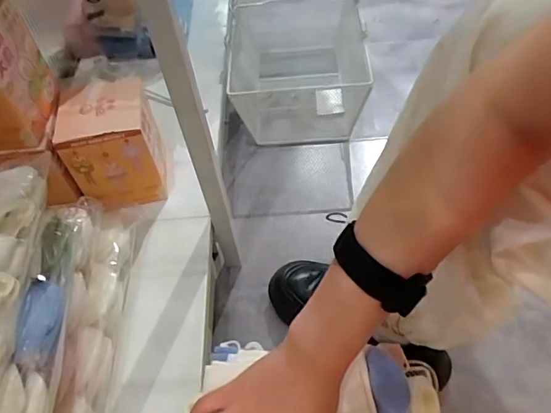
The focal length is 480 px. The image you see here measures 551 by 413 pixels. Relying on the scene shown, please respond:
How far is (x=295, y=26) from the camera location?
118.6 centimetres

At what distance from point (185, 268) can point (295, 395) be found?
311mm

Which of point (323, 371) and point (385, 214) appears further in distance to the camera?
point (323, 371)

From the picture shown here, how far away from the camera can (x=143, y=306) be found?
59.4 centimetres

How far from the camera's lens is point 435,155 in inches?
10.73

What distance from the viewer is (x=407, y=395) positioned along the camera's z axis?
39.8 centimetres

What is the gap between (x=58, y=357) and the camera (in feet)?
1.449

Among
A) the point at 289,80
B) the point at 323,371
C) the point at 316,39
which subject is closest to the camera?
the point at 323,371

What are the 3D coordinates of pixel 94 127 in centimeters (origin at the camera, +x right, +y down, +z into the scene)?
(-22.5, -9.9, 59.6)

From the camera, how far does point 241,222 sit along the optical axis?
81.8 cm

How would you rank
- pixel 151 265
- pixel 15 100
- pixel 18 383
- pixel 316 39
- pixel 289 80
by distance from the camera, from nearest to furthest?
pixel 18 383 → pixel 15 100 → pixel 151 265 → pixel 289 80 → pixel 316 39

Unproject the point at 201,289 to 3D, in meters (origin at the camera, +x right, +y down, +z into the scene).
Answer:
(-0.095, 0.106, 0.614)

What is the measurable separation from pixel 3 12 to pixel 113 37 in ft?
1.249

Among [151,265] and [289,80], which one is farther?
[289,80]

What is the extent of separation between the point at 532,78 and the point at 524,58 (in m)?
0.013

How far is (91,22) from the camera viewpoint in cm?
85.5

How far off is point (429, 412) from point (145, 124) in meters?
0.464

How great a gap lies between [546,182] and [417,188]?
0.094m

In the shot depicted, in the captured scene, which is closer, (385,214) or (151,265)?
(385,214)

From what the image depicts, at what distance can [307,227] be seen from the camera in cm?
78.9

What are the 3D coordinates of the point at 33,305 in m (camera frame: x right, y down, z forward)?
(-0.230, 0.095, 0.456)

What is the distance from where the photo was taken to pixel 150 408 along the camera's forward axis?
1.725ft

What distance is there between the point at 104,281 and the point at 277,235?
292 millimetres
